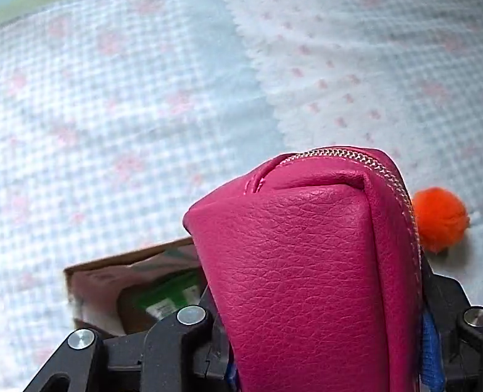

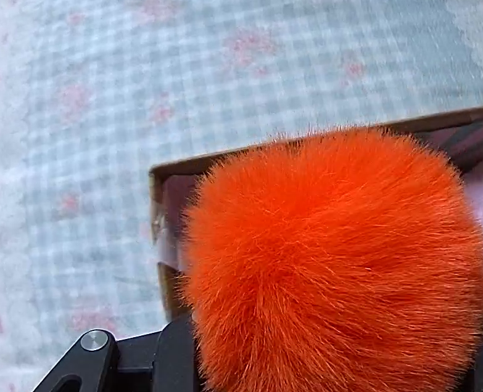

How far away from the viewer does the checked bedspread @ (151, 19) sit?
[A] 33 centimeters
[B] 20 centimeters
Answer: A
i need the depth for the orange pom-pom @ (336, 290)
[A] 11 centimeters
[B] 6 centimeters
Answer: B
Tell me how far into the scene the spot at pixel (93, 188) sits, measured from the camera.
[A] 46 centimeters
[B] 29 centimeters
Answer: B
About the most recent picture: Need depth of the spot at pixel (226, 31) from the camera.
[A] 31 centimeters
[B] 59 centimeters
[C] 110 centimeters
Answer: A
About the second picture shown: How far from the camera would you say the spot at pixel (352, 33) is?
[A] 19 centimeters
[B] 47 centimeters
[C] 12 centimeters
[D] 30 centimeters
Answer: D
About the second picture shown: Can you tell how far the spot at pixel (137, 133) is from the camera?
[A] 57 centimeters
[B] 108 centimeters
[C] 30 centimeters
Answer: C
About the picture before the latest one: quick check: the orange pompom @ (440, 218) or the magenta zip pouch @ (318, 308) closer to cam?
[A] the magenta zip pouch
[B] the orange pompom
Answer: A
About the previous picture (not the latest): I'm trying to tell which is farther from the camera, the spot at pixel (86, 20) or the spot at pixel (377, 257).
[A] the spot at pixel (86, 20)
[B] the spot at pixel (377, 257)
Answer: A
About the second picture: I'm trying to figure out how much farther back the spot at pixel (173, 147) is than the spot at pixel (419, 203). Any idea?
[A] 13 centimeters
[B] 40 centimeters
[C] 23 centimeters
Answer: C
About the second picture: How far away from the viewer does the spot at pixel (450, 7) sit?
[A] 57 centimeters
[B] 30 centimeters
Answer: B
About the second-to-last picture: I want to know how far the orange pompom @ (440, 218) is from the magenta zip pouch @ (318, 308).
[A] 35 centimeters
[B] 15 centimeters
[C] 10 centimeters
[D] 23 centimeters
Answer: A
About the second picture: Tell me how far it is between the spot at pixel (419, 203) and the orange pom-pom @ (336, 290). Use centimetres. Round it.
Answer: 2 centimeters.
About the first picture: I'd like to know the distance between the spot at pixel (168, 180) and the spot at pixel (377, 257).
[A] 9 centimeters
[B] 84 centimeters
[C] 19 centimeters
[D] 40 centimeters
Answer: D
